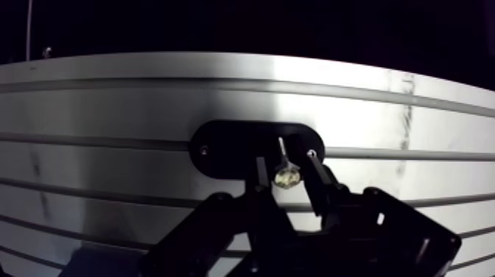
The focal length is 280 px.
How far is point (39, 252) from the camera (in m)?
0.250
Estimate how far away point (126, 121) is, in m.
0.218
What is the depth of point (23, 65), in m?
0.205
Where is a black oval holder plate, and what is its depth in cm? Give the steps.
Pixel: (229, 141)
Endpoints: (188, 148), (324, 152)
Size in pixels = √((324 − 188)² + (152 − 148)²) = 136 px
Physical size ≈ 10.5 cm
Distance from the camera = focal length × physical size ÷ size in pixels = 280 × 10.5 ÷ 136 = 21.6 cm
